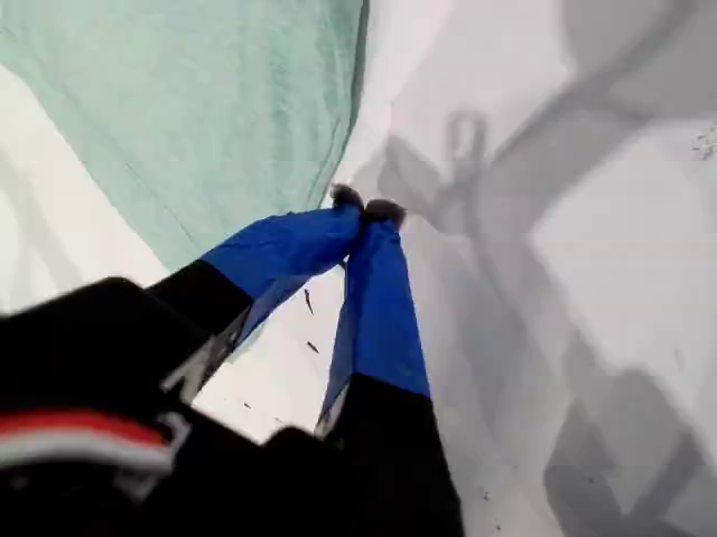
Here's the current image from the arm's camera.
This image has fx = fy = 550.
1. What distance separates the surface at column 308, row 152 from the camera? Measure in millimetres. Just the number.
180
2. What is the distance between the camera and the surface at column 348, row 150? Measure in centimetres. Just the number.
17.1
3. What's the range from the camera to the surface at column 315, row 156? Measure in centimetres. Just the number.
17.8
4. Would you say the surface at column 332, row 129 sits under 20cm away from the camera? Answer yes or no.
Yes
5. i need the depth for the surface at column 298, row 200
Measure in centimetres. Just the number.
18.7
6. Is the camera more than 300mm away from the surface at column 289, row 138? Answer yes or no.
No
